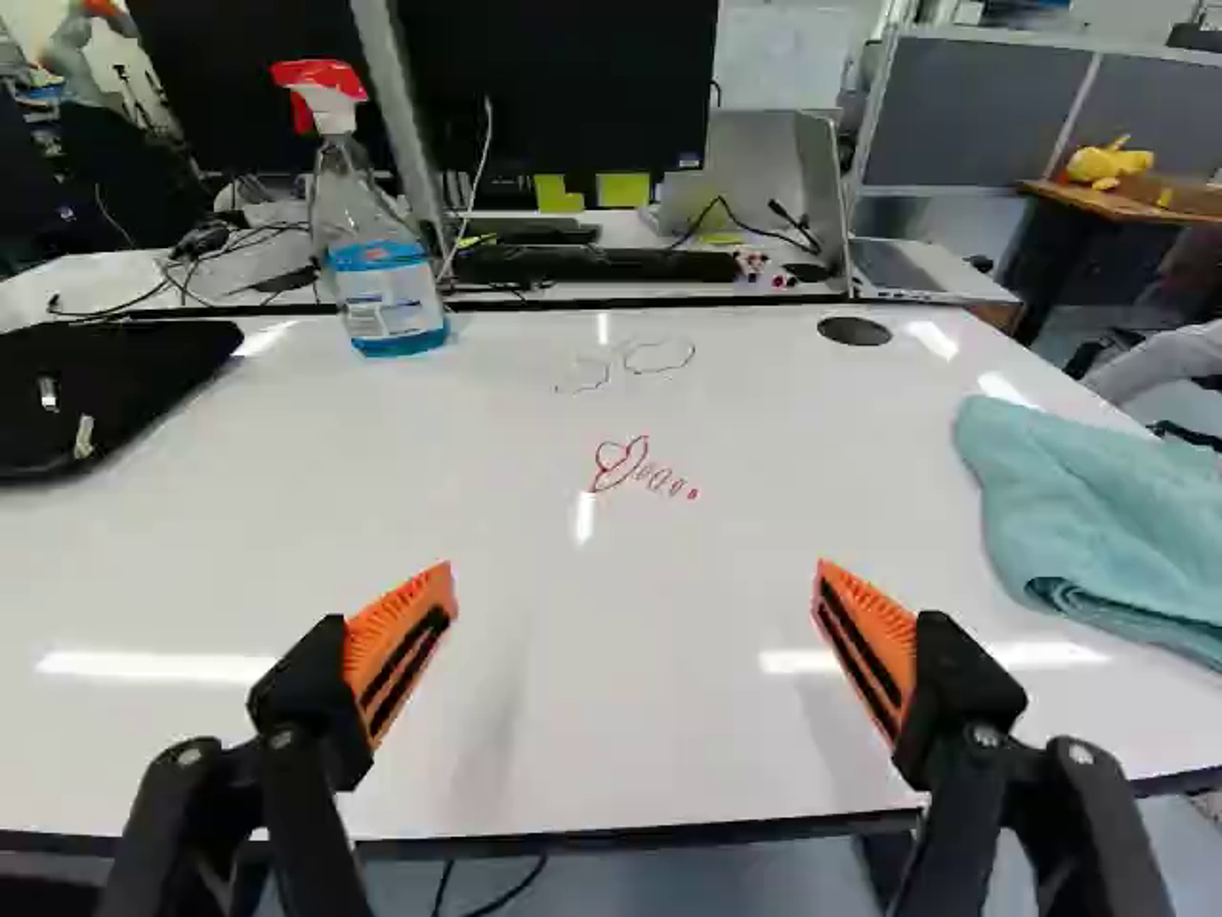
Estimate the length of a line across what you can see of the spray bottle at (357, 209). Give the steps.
Physical span ≈ 26.6 cm
Edge pixels: (308, 61), (404, 351)
Apparent span = √((404 - 308)² + (351 - 61)²) = 305 px
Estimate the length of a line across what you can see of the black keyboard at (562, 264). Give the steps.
Physical span ≈ 43.7 cm
Edge pixels: (455, 264), (737, 264)
Apparent span = 737 - 455 = 282 px
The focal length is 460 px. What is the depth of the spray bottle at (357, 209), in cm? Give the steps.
Depth = focal length · physical span / apparent span = 460 · 26.6 / 305 = 40.1 cm
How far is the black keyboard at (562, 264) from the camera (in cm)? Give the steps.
Depth = focal length · physical span / apparent span = 460 · 43.7 / 282 = 71.3 cm
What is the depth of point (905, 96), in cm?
178.9
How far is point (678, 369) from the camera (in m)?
0.50
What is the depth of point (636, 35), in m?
0.59
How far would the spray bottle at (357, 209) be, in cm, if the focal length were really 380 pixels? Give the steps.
Depth = focal length · physical span / apparent span = 380 · 26.6 / 305 = 33.1 cm
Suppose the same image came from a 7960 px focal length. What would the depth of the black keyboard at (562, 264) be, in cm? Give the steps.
Depth = focal length · physical span / apparent span = 7960 · 43.7 / 282 = 1233.5 cm
